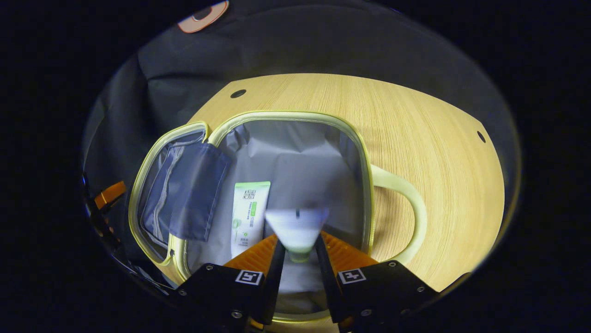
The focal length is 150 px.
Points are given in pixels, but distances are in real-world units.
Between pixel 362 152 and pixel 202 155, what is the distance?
199mm

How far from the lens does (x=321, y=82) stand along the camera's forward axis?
324 millimetres

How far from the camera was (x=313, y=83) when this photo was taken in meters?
0.33

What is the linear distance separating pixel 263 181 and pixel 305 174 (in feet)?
0.20

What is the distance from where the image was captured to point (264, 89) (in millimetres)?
343

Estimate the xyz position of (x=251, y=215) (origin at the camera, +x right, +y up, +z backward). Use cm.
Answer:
(-5.6, -5.2, -19.2)

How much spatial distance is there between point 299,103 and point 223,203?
27.2 cm

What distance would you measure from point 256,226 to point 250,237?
0.058 ft

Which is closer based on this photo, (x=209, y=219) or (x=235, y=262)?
(x=235, y=262)

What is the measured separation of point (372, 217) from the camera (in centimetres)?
12.0

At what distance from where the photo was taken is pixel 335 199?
191 millimetres

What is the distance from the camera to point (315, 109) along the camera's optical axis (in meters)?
0.28

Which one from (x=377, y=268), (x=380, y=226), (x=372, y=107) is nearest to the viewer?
(x=377, y=268)

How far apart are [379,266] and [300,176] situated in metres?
0.16

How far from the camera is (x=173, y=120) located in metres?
0.48

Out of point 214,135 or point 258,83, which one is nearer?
point 214,135

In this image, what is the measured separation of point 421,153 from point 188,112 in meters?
0.83

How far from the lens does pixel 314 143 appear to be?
0.21m

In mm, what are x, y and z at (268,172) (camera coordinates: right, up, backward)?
(-38, 14, -221)

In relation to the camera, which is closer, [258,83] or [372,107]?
[372,107]

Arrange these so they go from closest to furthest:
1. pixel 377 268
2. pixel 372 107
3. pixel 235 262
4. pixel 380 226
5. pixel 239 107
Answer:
pixel 377 268 < pixel 235 262 < pixel 380 226 < pixel 372 107 < pixel 239 107

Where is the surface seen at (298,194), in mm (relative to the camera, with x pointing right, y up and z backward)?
(7, -19, -202)

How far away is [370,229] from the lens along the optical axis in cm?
11.7
